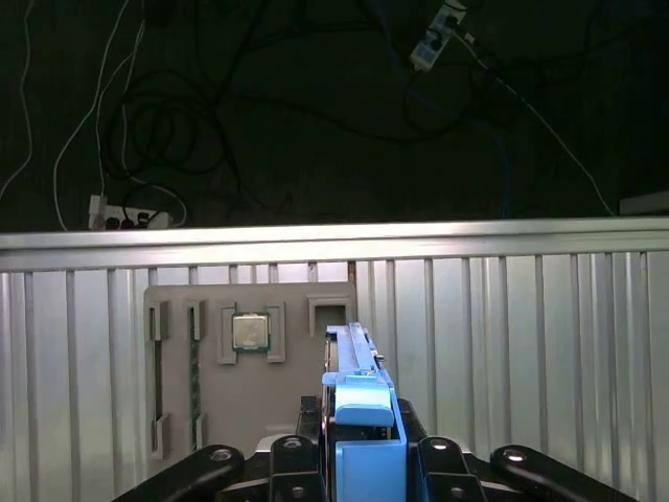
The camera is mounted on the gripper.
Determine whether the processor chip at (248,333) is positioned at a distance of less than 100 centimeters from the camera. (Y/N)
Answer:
Y
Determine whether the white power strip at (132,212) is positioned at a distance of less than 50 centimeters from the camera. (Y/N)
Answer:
N
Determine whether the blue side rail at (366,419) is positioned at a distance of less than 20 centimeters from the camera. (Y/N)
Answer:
Y
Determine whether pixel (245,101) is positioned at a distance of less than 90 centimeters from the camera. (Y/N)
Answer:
N
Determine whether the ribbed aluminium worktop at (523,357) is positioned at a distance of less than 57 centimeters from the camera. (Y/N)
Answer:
Y
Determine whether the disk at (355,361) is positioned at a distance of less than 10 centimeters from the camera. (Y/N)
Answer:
N
